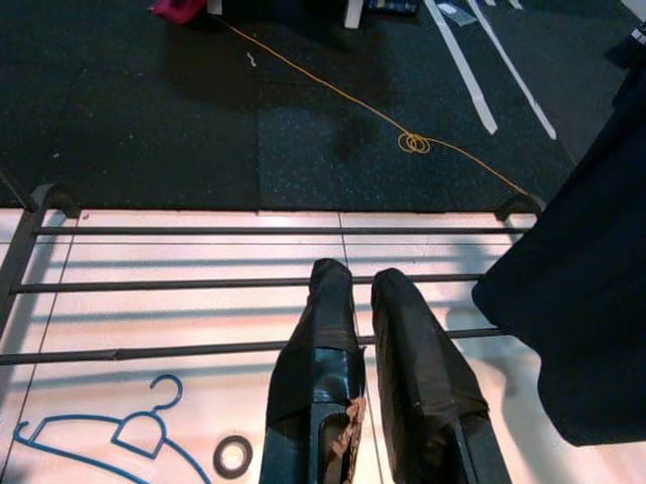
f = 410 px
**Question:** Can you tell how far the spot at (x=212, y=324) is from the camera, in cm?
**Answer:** 72.8 centimeters

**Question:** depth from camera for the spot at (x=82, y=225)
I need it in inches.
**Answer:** 31.5 inches

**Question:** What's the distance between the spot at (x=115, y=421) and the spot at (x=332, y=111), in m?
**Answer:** 0.852 meters

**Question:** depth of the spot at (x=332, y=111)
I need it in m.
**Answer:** 1.094 meters

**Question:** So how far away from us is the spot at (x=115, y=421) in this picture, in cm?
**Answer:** 61.6 centimeters

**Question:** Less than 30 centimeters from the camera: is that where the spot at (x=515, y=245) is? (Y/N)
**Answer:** N

